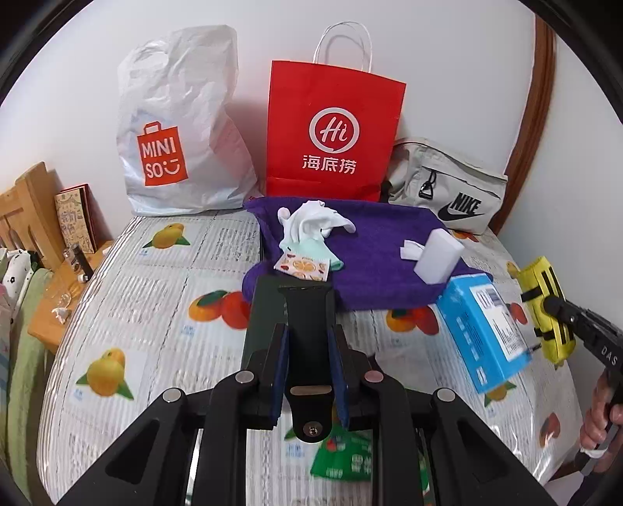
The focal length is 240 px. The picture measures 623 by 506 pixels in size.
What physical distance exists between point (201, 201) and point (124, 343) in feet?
0.824

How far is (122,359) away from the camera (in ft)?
0.645

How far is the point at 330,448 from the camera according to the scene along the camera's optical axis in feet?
0.559

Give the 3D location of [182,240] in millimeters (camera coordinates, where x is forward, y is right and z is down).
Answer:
(342, -199, -47)

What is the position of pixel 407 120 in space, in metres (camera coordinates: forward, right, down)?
(0.440, 0.231, -0.349)

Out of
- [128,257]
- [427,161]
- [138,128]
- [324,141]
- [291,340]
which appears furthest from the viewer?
[427,161]

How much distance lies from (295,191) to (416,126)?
0.340 meters

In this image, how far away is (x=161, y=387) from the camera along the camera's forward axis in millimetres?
189

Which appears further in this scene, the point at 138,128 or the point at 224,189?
the point at 224,189

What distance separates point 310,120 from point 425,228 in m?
0.289

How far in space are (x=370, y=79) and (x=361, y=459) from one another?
0.499 m

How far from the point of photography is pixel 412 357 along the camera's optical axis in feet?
0.836

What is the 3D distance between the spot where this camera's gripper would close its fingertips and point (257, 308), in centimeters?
8.9

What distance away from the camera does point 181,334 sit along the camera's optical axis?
0.237 metres

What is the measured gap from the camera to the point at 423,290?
0.288 m

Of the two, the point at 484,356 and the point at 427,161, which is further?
the point at 427,161

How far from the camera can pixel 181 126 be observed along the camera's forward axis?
252 mm

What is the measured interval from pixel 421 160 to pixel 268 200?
0.314 metres

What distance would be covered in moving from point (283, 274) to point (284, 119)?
262mm

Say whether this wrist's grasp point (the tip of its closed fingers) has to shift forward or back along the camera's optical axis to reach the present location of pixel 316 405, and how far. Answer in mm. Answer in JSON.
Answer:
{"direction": "back", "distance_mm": 27}

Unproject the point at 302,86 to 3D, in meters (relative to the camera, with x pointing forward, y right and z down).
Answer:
(0.297, -0.008, -0.292)

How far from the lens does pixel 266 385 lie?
7.2 centimetres

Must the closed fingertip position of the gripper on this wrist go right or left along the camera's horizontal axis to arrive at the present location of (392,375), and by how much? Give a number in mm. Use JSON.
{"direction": "right", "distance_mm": 95}

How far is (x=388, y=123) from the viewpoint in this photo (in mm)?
342

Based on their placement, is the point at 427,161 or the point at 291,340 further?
the point at 427,161

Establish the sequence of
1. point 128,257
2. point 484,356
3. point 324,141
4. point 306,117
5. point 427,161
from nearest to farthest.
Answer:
point 484,356 → point 128,257 → point 306,117 → point 324,141 → point 427,161

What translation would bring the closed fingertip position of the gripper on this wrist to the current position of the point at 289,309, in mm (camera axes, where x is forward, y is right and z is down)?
(-2, -9, -14)
